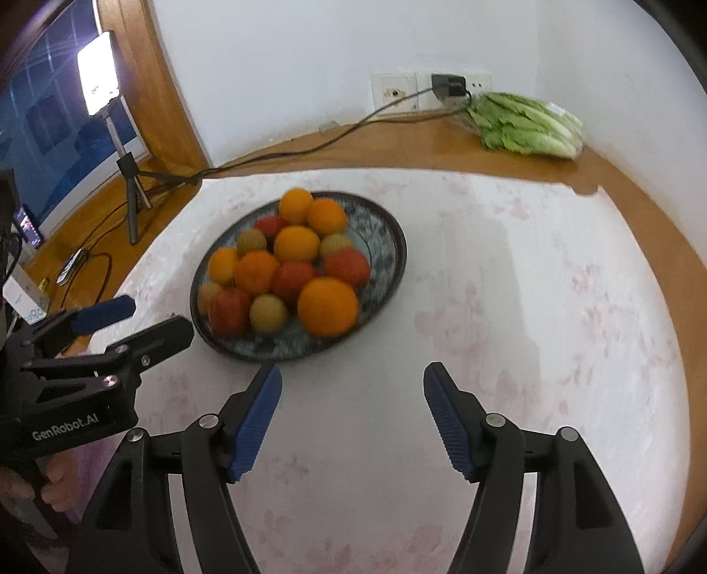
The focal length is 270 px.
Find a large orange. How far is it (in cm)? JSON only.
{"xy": [328, 306], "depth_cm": 14.7}
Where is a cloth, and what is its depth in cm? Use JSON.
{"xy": [508, 309], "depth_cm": 16.6}
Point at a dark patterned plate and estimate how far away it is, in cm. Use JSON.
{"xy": [389, 234], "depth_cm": 20.7}
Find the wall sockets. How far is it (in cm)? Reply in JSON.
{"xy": [431, 102], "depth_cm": 42.4}
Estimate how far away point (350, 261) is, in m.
0.17
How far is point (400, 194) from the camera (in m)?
0.27
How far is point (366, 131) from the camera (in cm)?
40.2
